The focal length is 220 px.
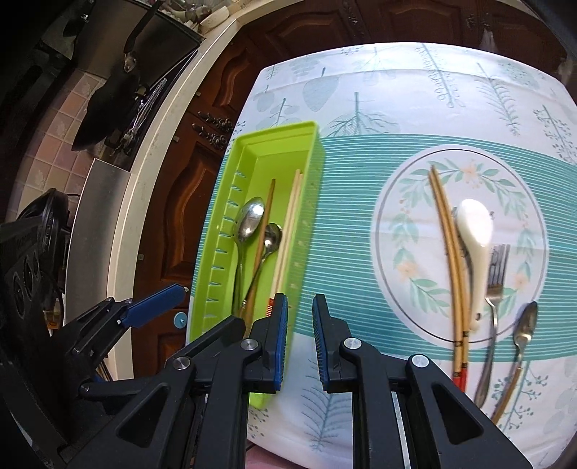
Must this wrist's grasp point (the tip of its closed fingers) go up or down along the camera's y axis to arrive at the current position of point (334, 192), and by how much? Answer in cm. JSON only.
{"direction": "up", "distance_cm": 9.7}

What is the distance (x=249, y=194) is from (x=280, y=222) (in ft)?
0.227

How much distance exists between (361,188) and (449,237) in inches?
4.09

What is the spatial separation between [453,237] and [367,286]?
0.095 metres

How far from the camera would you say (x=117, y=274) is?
0.891 ft

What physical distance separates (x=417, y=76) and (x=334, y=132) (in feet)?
0.538

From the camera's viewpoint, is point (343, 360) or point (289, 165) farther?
point (289, 165)

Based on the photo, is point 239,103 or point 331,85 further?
point 239,103

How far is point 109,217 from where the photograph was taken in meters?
0.297

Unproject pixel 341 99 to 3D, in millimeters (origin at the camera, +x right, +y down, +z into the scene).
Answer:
(60, -210, 256)

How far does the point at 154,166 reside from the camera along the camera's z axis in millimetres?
315

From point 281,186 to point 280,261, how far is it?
0.093 m

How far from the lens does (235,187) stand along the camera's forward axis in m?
0.270

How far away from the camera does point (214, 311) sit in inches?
10.09

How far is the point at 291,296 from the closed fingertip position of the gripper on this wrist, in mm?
81

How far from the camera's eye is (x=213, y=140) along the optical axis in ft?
1.462

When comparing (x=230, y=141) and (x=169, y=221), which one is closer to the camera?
(x=230, y=141)

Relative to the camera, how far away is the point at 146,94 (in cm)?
43.1

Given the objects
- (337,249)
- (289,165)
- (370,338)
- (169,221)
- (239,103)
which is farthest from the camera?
(239,103)

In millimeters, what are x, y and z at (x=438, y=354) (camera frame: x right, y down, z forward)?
(129, 98, 156)

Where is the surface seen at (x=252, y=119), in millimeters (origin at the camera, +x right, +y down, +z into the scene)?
(-79, -219, 327)

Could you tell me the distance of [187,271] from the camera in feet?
1.421

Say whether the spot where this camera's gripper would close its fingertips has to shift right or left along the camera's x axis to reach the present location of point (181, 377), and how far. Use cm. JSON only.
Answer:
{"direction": "left", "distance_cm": 4.1}

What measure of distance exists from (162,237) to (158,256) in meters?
0.036

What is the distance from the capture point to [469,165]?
0.170 m

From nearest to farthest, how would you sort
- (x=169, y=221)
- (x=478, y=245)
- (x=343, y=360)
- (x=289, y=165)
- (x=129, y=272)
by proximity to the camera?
(x=343, y=360)
(x=478, y=245)
(x=289, y=165)
(x=129, y=272)
(x=169, y=221)

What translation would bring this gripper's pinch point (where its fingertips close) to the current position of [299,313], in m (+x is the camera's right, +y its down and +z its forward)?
(0.000, 0.033, 0.097)
